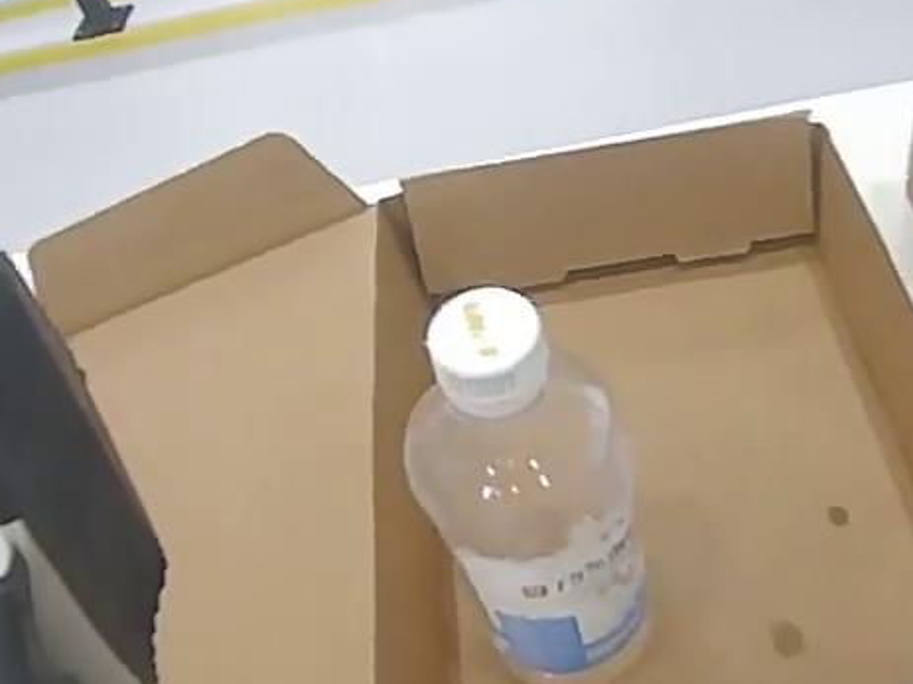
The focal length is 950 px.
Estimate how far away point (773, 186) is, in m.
0.469
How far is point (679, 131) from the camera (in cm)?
45.5
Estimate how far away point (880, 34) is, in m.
1.897
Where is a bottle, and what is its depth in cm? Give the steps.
Location: (547, 541)
Opposite edges: (438, 531), (624, 432)
Size in pixels = sqrt((624 - 438)^2 + (531 - 432)^2) = 211 px
Physical size: about 6.2 cm
Depth = focal length * physical size / size in pixels = 950 * 6.2 / 211 = 27.9 cm
